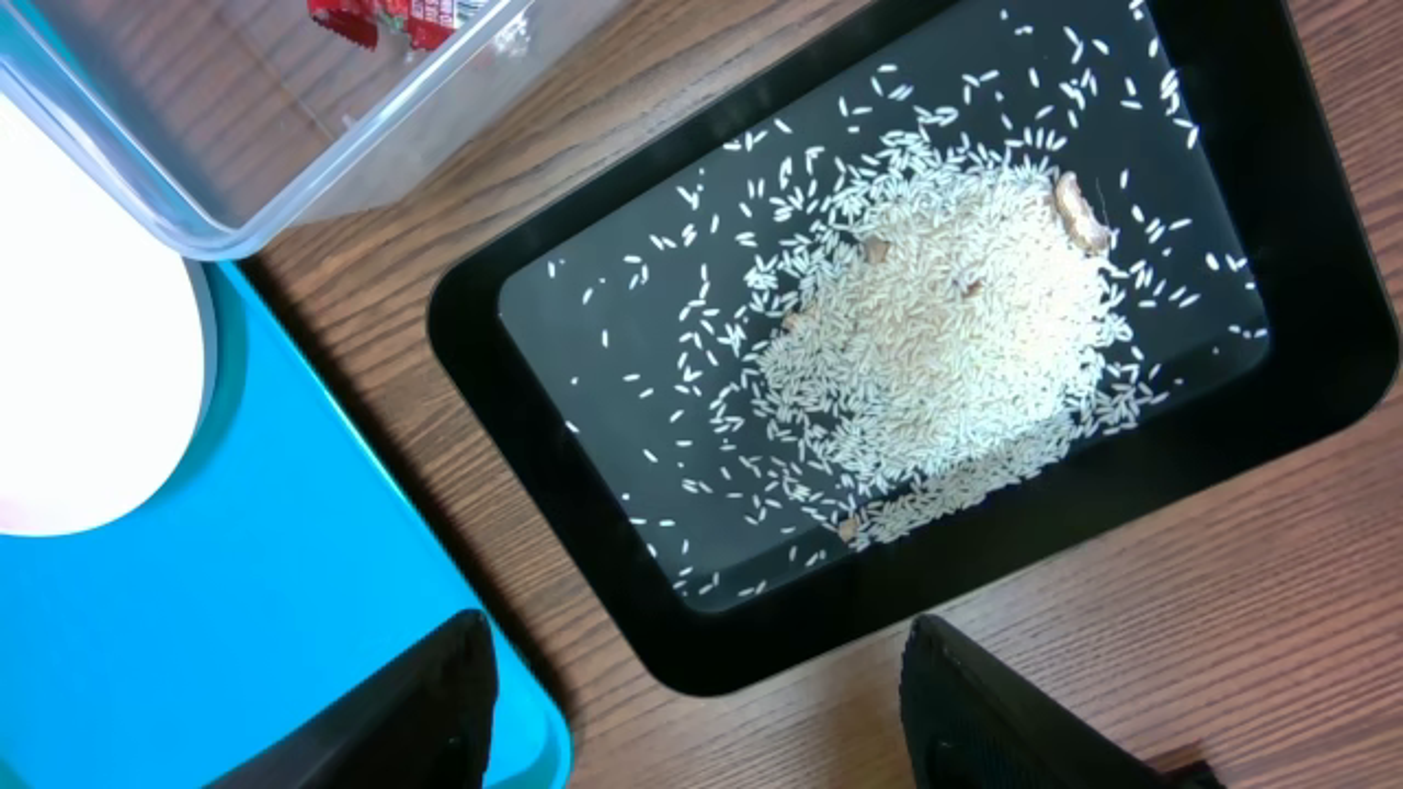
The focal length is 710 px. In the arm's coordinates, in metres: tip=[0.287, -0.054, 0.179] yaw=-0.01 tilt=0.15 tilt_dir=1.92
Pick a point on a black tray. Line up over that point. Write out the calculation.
Black tray: at (1294, 393)
Where the gripper would land: (724, 344)
Offset right in the image ≈ 0.204 m
Offset up in the image ≈ -0.011 m
Image right, in the arm's axes = (cos(yaw), sin(yaw)) = (cos(-0.01), sin(-0.01)) = (1.000, -0.010)
Image up, in the arm's axes = (-sin(yaw), cos(yaw)) = (0.010, 1.000)
Move = offset right · image right + offset up · image up = 0.204 · (1.000, -0.010) + (-0.011) · (0.010, 1.000) = (0.204, -0.013) m
Goal = tip + move = (0.287, -0.054) + (0.204, -0.013) = (0.491, -0.067) m
Distance to move = √(0.204² + (-0.013)²) = 0.204 m
Lined up before the move (within 0.02 m)? 0.204 ≥ 0.02, so no
